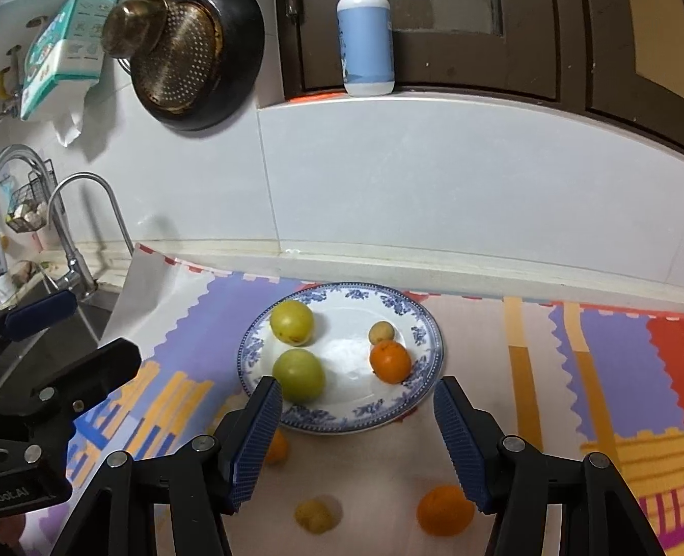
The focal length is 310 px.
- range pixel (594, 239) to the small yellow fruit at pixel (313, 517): 418 millimetres
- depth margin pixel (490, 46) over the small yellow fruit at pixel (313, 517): 105 millimetres
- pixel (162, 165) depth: 421 millimetres
